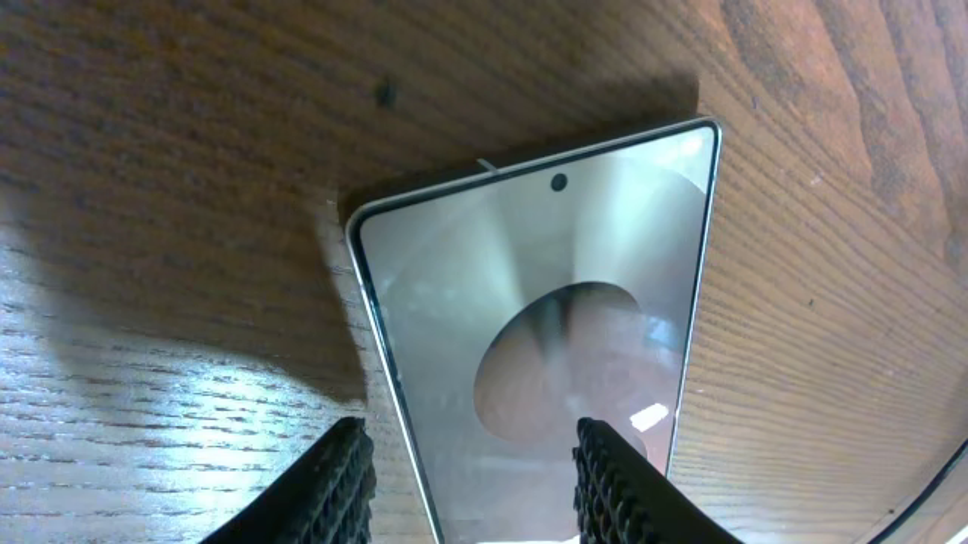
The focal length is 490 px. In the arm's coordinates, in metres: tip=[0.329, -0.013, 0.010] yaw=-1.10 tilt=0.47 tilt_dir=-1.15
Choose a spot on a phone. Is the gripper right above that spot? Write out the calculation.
Phone: at (530, 262)
Where the gripper would land: (455, 402)
Offset right in the picture ~ 0.016 m
Offset up in the picture ~ 0.031 m
Picture right, in the arm's axes = (cos(yaw), sin(yaw)) = (cos(-1.10), sin(-1.10)) = (0.454, -0.891)
Picture up, in the arm's axes = (-sin(yaw), cos(yaw)) = (0.891, 0.454)
Move = offset right * picture right + offset up * picture up = 0.016 * (0.454, -0.891) + 0.031 * (0.891, 0.454) = (0.035, 0.000) m
Target = tip + move = (0.329, -0.013) + (0.035, 0.000) = (0.364, -0.013) m
Length of the move = sqrt(0.035**2 + 0.000**2) = 0.035 m
Lined up (within 0.02 m)? 0.035 >= 0.02, so no
